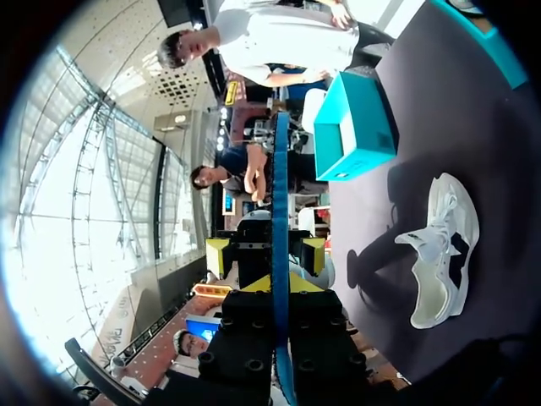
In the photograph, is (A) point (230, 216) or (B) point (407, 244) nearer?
(B) point (407, 244)

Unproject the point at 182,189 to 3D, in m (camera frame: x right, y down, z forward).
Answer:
(-3.651, -0.665, 5.760)

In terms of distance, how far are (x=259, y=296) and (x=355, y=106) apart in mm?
520

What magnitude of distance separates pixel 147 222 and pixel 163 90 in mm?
4374

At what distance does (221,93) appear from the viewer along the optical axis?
5.294 m

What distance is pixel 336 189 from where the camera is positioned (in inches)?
35.29

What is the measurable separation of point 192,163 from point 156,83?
10.813 feet

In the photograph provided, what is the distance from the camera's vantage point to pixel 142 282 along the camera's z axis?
11.429 ft

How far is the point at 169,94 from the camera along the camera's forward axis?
422.8 centimetres

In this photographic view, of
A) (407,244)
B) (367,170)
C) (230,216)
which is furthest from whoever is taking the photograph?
(230,216)

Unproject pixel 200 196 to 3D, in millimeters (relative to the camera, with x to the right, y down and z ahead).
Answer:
(-3150, -443, 6389)

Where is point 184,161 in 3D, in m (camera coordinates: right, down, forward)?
(-3.512, -1.693, 5.582)

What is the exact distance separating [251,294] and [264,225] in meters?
0.150

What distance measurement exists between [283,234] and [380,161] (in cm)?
52.4

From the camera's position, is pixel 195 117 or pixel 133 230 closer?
pixel 133 230

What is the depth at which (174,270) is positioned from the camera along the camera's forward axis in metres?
4.975

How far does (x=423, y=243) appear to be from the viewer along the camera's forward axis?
18.6cm

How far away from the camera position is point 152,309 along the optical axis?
11.215ft

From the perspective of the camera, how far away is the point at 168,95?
4.257 m

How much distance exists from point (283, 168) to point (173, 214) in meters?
6.614

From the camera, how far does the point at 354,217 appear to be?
70.2 centimetres

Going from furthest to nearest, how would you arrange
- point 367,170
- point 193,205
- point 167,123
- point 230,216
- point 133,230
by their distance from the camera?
point 230,216 > point 193,205 > point 167,123 > point 133,230 > point 367,170
